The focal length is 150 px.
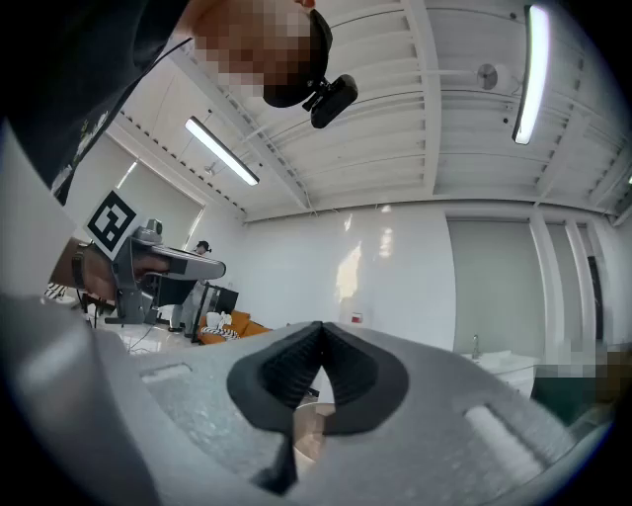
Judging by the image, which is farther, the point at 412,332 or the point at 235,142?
the point at 235,142

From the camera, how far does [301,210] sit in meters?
2.747

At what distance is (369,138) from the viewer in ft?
4.717

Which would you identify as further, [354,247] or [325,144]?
[354,247]

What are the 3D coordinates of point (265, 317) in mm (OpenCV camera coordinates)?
(-904, 1159, 2267)

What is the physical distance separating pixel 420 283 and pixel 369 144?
1753 millimetres

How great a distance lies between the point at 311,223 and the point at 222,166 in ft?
6.297

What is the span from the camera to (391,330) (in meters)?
1.478

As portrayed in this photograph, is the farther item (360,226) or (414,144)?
(360,226)

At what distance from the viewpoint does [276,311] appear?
7.327ft

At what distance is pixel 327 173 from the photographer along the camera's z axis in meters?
2.054

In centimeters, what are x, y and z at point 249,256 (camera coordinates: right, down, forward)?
(-155.3, 18.1, 311.4)

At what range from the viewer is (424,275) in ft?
5.133

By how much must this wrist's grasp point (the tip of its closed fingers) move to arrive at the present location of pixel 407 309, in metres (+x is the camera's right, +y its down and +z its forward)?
(1.021, 0.657, 1.390)

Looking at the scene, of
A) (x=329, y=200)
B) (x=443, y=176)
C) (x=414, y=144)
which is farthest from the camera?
(x=329, y=200)

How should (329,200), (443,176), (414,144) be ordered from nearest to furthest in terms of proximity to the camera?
(414,144), (443,176), (329,200)

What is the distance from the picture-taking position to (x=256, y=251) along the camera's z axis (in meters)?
3.067

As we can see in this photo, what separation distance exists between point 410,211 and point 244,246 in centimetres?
347.4

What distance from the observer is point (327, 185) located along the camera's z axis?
7.471 feet

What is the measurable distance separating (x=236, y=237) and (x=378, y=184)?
3357 millimetres

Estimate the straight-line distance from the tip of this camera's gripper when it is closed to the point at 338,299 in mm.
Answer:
1929

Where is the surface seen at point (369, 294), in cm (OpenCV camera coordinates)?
(63.2, 57.3, 176.4)

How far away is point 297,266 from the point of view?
7.959 ft

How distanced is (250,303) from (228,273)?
1.157m

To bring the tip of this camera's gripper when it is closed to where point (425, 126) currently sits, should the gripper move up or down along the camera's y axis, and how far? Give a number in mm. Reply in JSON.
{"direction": "up", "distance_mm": 1342}

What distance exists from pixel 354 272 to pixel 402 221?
1.009 m

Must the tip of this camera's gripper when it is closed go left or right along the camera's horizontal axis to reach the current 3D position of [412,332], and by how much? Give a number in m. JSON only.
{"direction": "right", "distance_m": 1.044}
